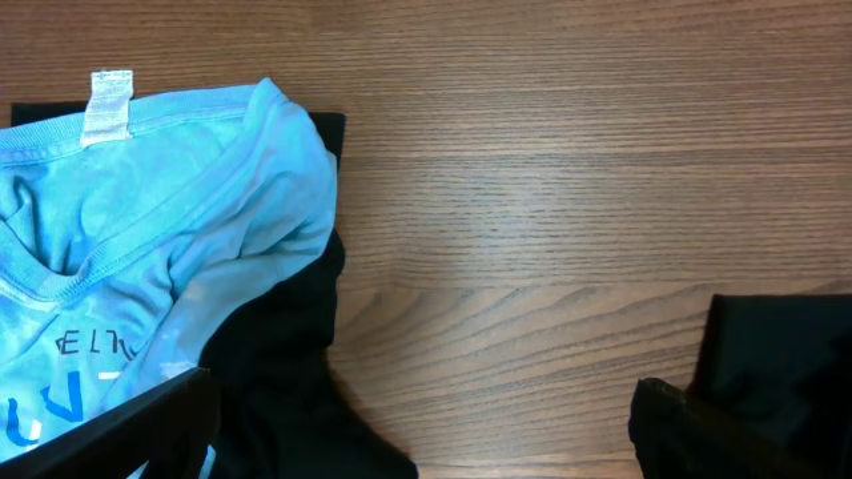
Q: Please say distance from gripper finger tip until the black cloth located at x=774, y=371. (in centimeters)
A: Approximately 30.9 centimeters
